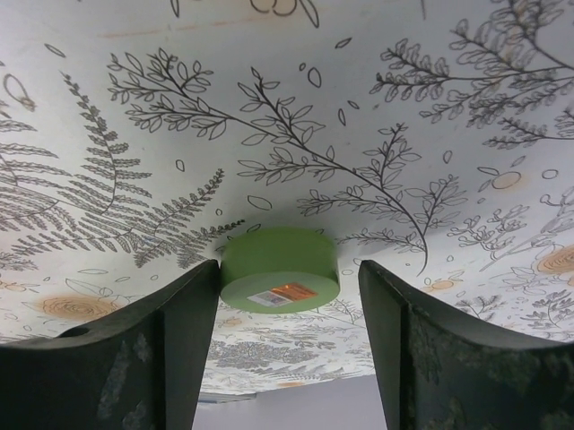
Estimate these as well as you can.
Can you tell if pixel (x=49, y=92) is closer to the camera than pixel (x=387, y=276)? Answer in JSON.
Answer: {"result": true}
What's the camera depth reading for pixel (x=36, y=114) in centimeters? Answer in JSON.
Answer: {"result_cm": 8.4}
Say the depth of pixel (x=117, y=246). [centimeters] Answer in JSON.
Answer: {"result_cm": 13.9}
What depth does the camera see pixel (x=143, y=64) at in centimeters? Answer in JSON.
Answer: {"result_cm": 7.4}
How distant is pixel (x=117, y=246) from pixel (x=49, y=92) in centimeters? Answer in JSON.
Answer: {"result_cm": 7.4}
